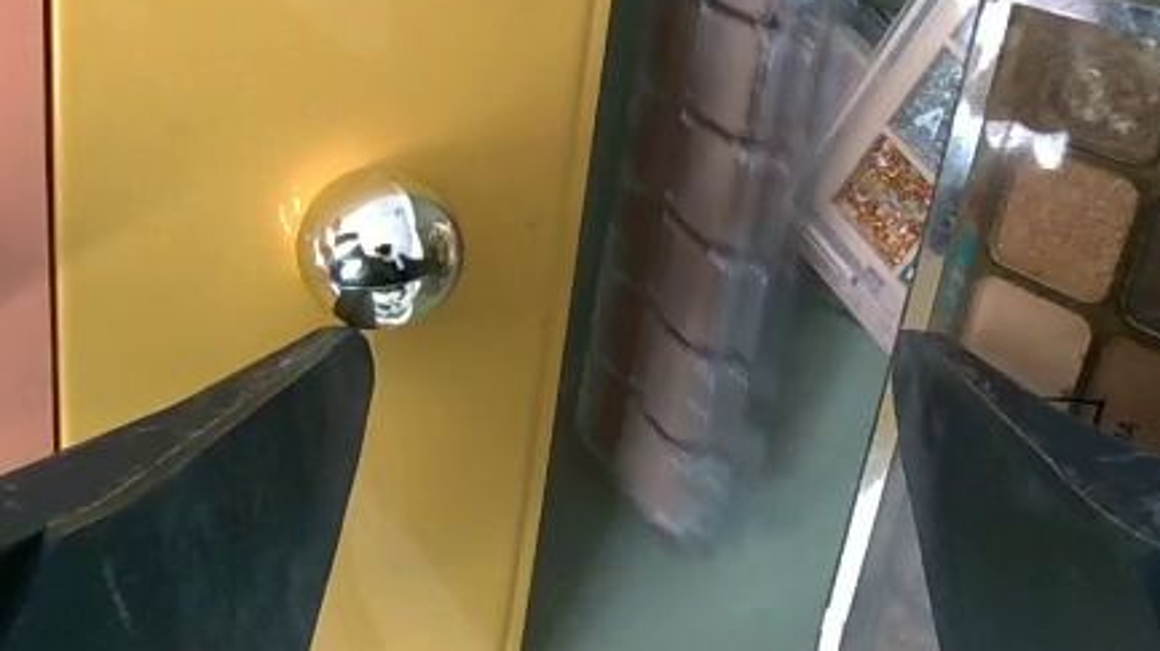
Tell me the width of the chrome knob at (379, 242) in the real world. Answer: 22 mm
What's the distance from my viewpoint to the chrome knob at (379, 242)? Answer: 143 mm
